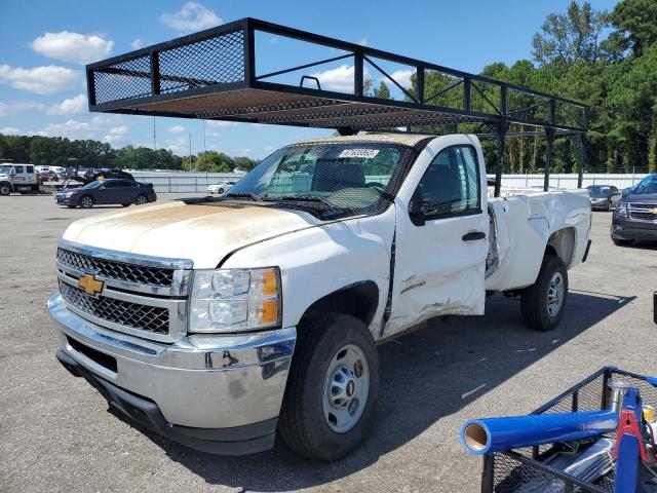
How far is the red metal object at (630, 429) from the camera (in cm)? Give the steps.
Edge pixels: (622, 410), (648, 463)
Physical span: about 24.6 cm
Apparent span = sqrt((648 - 622)^2 + (463 - 410)^2) = 59 px
Focal length: about 560 px
Depth = focal length * physical span / apparent span = 560 * 24.6 / 59 = 233.5 cm
